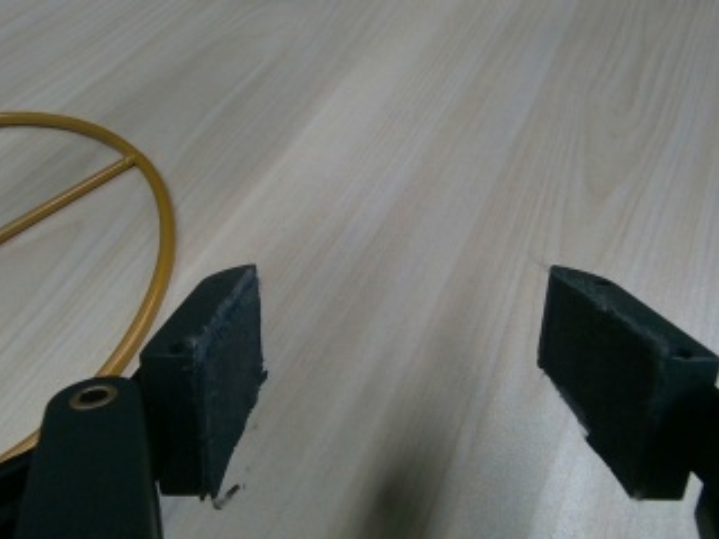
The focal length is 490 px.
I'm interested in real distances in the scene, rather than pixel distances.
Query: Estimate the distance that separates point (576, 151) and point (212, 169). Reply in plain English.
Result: That's roughly 14.7 centimeters.
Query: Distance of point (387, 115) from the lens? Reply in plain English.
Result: Somewhere near 21.0 centimeters.
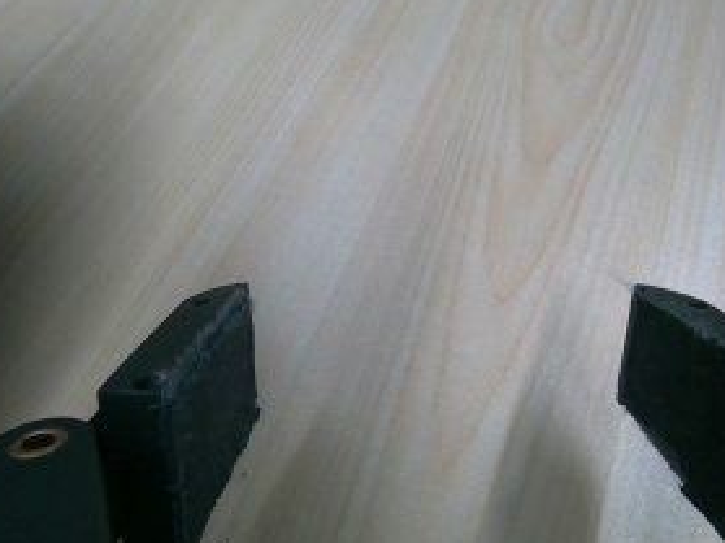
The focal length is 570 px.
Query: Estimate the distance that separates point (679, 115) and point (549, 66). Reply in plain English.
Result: That's roughly 4.1 centimeters.
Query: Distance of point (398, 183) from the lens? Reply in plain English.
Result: Somewhere near 15.4 centimeters.
